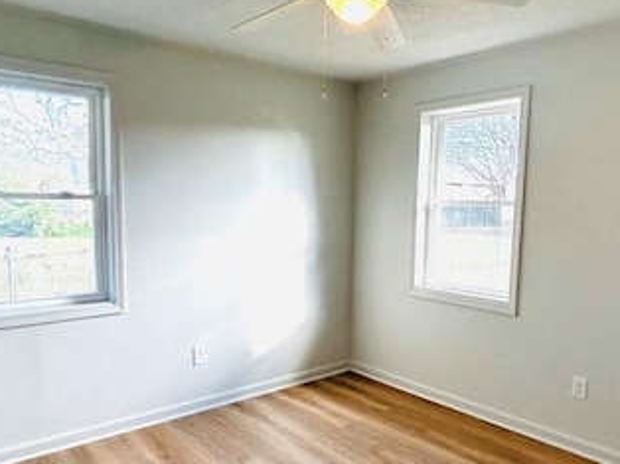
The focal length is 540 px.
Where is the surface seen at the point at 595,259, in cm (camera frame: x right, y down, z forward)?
(159, 16, 298)

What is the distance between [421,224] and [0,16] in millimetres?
2823

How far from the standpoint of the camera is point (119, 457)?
2970mm

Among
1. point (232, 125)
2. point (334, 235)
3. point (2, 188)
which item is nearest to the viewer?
point (2, 188)

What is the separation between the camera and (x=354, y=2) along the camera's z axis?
1904 millimetres

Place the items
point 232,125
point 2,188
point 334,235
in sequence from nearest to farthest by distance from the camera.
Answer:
1. point 2,188
2. point 232,125
3. point 334,235

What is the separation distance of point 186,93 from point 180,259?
3.45 ft

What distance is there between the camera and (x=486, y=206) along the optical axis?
3.59 m

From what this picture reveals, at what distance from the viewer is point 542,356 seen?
3216 mm

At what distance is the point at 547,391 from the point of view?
3185mm

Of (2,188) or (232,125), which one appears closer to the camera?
(2,188)

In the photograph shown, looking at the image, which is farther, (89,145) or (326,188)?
(326,188)

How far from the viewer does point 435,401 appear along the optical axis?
3.82 metres

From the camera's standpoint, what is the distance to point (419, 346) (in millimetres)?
3950

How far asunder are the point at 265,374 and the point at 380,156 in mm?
1872

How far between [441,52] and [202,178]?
5.67 feet

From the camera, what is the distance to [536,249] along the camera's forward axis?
3.24 meters

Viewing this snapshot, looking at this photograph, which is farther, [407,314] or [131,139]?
[407,314]

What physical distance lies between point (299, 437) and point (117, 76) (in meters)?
2.38

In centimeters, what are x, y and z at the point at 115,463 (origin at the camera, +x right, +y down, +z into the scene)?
(-106, 126, 290)

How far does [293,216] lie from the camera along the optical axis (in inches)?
161

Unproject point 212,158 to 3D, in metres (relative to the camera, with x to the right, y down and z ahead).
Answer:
(-0.64, -0.47, 3.61)

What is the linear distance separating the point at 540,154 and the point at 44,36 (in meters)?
2.84
